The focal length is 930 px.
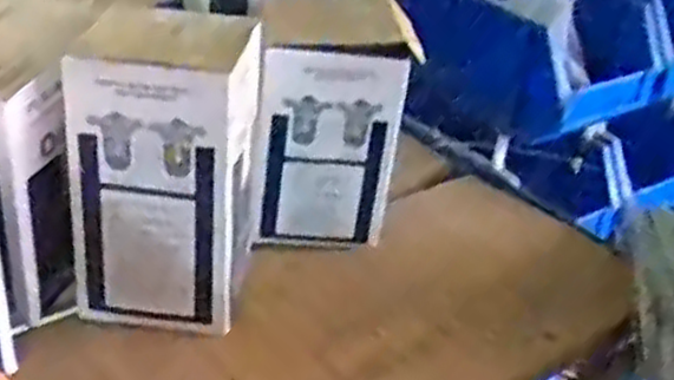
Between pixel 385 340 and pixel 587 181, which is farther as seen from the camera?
pixel 587 181

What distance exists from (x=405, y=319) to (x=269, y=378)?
0.284ft

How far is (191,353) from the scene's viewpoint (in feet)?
1.647

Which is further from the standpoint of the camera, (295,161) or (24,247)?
(295,161)

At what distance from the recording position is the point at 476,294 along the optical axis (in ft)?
1.910

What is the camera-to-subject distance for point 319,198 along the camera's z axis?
587 mm

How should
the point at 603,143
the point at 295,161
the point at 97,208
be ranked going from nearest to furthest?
the point at 97,208 → the point at 295,161 → the point at 603,143

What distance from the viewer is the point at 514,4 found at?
2.885 feet

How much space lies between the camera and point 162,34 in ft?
1.621

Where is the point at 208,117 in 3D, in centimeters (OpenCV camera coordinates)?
(-6.3, -3.6, 45.6)

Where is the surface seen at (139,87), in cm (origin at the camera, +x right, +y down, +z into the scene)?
(-9.7, -5.0, 45.4)

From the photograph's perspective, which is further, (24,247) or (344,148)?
(344,148)

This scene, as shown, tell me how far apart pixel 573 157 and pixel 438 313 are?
49.3 cm

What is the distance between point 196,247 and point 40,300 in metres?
0.101

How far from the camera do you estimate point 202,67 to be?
0.450m

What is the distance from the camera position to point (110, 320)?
1.690 ft

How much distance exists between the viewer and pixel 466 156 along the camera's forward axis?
93.1 cm

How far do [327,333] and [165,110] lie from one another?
15.8 centimetres

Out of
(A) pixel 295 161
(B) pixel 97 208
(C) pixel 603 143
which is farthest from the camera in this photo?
(C) pixel 603 143

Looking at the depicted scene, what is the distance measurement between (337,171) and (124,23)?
0.157 m

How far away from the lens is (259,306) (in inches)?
20.83

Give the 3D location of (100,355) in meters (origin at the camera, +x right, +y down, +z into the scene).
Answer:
(-0.126, 0.088, 0.492)

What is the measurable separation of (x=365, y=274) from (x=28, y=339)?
0.205m
